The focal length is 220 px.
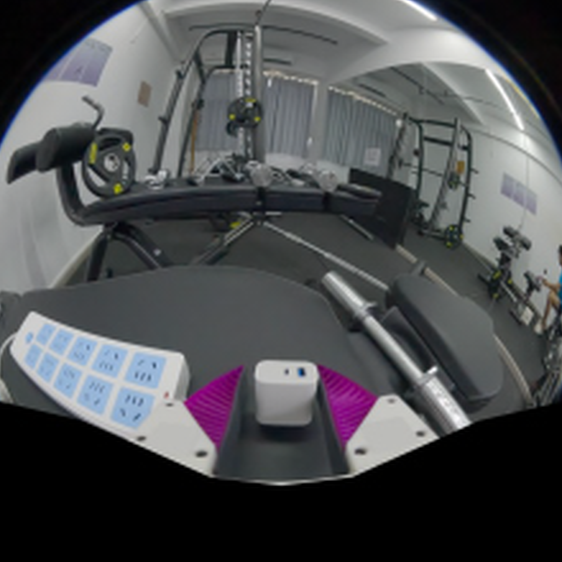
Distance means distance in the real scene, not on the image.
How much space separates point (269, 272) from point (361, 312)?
3.471 ft

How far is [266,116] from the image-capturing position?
11.118 ft

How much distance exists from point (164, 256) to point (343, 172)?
4461 millimetres

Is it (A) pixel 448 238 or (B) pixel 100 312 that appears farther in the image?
(A) pixel 448 238

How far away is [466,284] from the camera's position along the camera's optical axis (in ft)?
5.520

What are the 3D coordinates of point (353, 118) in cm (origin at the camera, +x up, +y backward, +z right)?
(343.5, -359.2, 153.6)

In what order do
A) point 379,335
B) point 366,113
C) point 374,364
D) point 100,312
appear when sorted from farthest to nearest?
point 366,113 > point 379,335 > point 374,364 > point 100,312

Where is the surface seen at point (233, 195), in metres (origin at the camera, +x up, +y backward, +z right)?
(0.269, -0.656, -0.148)

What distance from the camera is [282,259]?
5.141 feet

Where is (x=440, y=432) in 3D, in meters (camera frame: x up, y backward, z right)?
(-0.206, -0.182, 0.217)

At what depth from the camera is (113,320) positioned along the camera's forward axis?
0.222 metres

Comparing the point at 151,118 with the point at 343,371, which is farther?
the point at 151,118

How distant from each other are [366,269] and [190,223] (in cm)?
166.2

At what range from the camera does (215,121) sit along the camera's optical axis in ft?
10.377

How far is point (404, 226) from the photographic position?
6.410 ft

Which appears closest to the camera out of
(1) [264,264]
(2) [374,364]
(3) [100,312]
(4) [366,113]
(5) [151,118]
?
(3) [100,312]

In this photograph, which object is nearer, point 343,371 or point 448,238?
point 343,371

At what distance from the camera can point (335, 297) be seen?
0.422 m

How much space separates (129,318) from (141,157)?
3025 millimetres

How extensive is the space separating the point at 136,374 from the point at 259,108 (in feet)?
6.719

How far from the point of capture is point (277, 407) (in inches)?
5.27

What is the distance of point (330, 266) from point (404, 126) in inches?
151.51

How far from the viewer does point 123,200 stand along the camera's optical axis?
522mm
